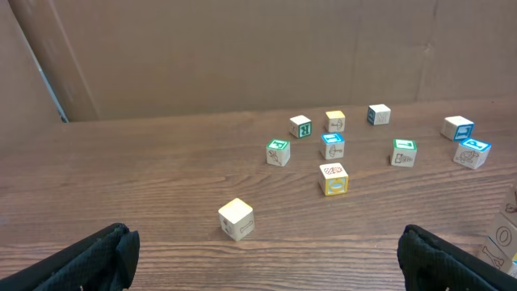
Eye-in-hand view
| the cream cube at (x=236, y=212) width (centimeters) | 4.1 |
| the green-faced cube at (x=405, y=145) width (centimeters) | 3.1 |
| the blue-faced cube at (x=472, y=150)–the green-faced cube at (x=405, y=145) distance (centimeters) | 8.9 |
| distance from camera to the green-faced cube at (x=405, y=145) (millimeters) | 385 |
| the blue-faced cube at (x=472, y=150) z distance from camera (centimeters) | 36.7 |
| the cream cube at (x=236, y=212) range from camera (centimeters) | 29.7 |
